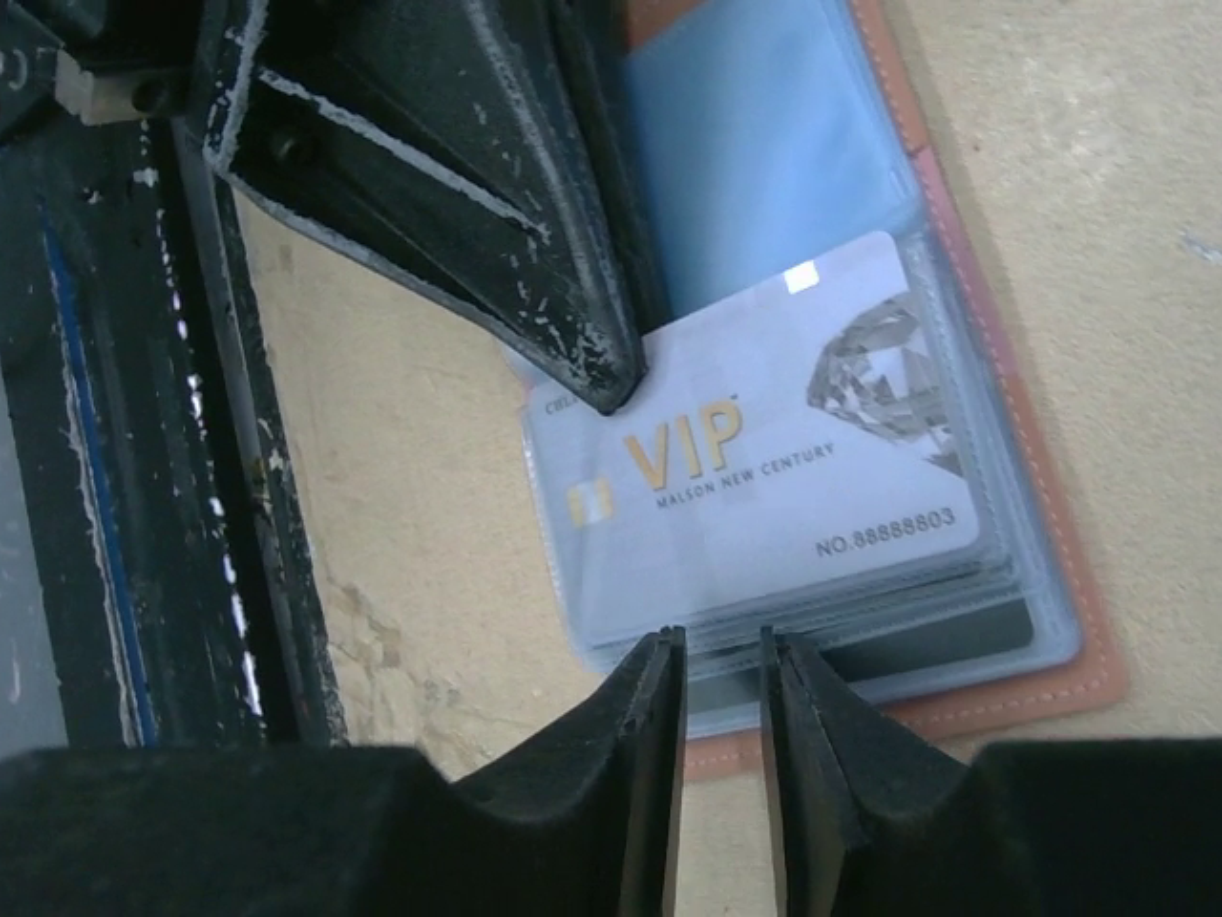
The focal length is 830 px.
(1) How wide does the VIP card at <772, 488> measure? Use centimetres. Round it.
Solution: Around 6 cm
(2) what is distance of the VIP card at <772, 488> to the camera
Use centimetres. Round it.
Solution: Around 15 cm
